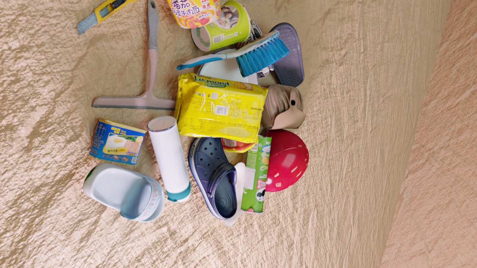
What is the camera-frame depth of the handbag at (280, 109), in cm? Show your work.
Edges: (283, 85), (283, 129)
Physical size parallel to the image plane ≈ 14.5 cm
Apparent size = 129 − 85 = 44 px
Focal length ≈ 340 px
Distance from the camera = focal length × physical size ÷ apparent size = 340 × 14.5 ÷ 44 = 112.0 cm
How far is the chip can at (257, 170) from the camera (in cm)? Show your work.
Edges: (260, 136), (251, 212)
Physical size parallel to the image plane ≈ 23.4 cm
Apparent size = √((260 − 251)² + (212 − 136)²) = 77 px
Distance from the camera = focal length × physical size ÷ apparent size = 340 × 23.4 ÷ 77 = 103.3 cm
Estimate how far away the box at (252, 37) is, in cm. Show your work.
Edges: (251, 19), (261, 77)
Physical size parallel to the image plane ≈ 17.0 cm
Apparent size = √((261 − 251)² + (77 − 19)²) = 59 px
Distance from the camera = focal length × physical size ÷ apparent size = 340 × 17.0 ÷ 59 = 98.0 cm
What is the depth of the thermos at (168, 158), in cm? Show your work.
Edges: (159, 116), (178, 202)
Physical size parallel to the image plane ≈ 21.4 cm
Apparent size = √((178 − 159)² + (202 − 116)²) = 88 px
Distance from the camera = focal length × physical size ÷ apparent size = 340 × 21.4 ÷ 88 = 82.7 cm
